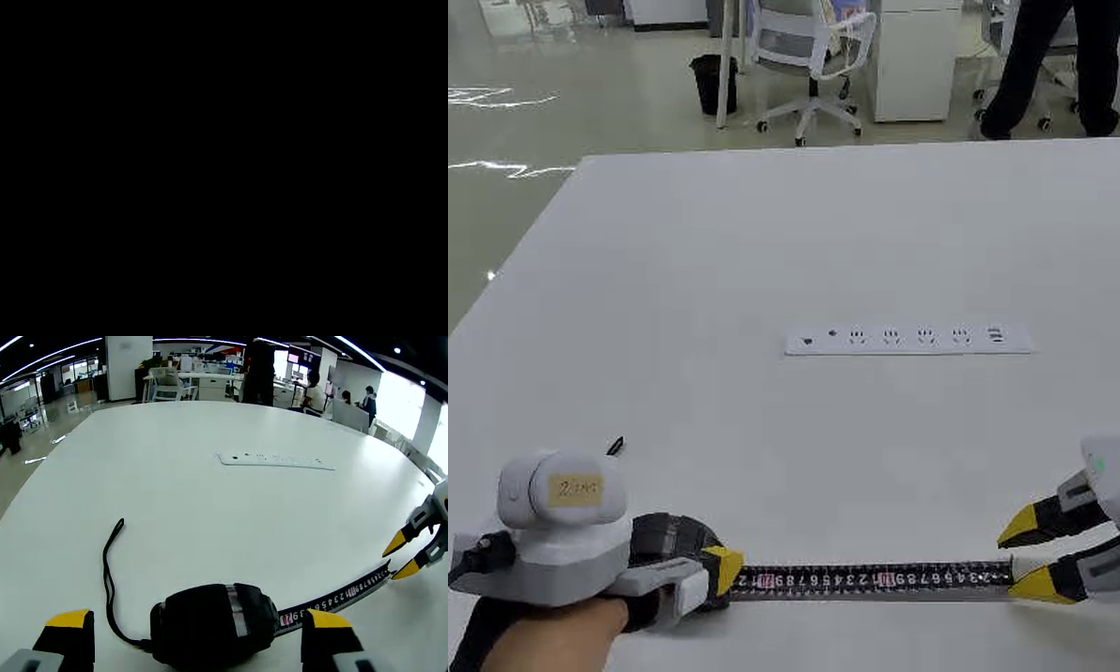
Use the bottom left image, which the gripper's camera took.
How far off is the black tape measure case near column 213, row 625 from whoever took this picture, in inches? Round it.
Roughly 3 inches.
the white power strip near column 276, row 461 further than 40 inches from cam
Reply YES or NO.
NO.
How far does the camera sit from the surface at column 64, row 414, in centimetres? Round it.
Close to 339 centimetres.
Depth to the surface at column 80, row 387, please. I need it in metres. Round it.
The depth is 3.71 metres.
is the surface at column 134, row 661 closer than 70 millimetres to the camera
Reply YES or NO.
NO.
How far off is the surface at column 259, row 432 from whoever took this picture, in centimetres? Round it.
It's 55 centimetres away.
